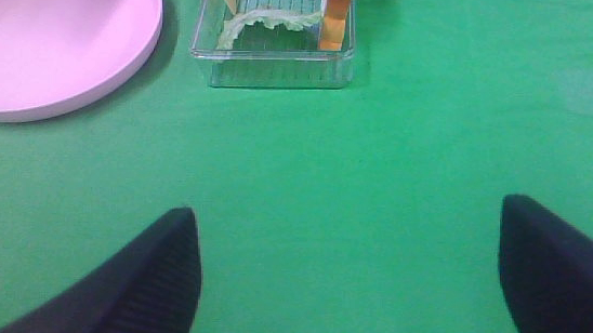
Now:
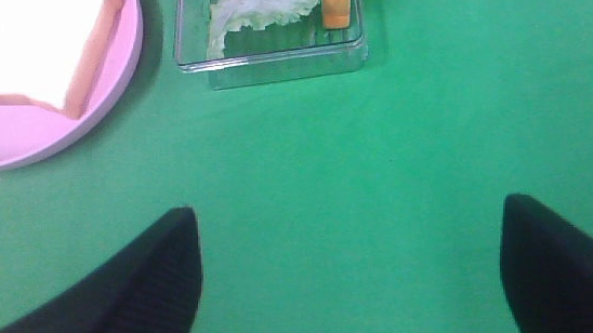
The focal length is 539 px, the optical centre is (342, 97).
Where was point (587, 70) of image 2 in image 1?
[532, 114]
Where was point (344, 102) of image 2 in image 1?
[326, 111]
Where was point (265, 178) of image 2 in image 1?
[247, 161]
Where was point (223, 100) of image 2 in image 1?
[220, 95]
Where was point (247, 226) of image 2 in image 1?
[223, 197]
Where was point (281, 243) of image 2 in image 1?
[252, 215]
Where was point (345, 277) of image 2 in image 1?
[306, 249]
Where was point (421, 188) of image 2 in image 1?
[383, 185]
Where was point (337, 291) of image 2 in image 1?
[296, 260]
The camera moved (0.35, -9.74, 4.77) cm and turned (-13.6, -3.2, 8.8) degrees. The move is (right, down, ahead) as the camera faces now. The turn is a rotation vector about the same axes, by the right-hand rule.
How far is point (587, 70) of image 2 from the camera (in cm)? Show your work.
Match in image 1: (532, 114)
Lens distortion: small
With the camera's turn undone = (532, 114) rotated by (13.6, 3.2, -8.8) degrees = (563, -50)
Disparity in y = -50 - 70 = -120 px
Pixels from centre = -50 - 97 = -147 px
Depth = (focal length · move down - pixels from centre · move ahead) / disparity = (539 · (-9.74) - (-147) · 4.77) / (-120) = (-5249.86 - (-701.19)) / (-120) = -4548.67 / (-120) = 37.9 cm
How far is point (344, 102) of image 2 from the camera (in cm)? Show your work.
Match in image 1: (326, 111)
Lens distortion: small
With the camera's turn undone = (326, 111) rotated by (13.6, 3.2, -8.8) degrees = (348, -18)
Disparity in y = -18 - 102 = -120 px
Pixels from centre = -18 - 97 = -115 px
Depth = (focal length · move down - pixels from centre · move ahead) / disparity = (539 · (-9.74) - (-115) · 4.77) / (-120) = (-5249.86 - (-548.55)) / (-120) = -4701.31 / (-120) = 39.2 cm
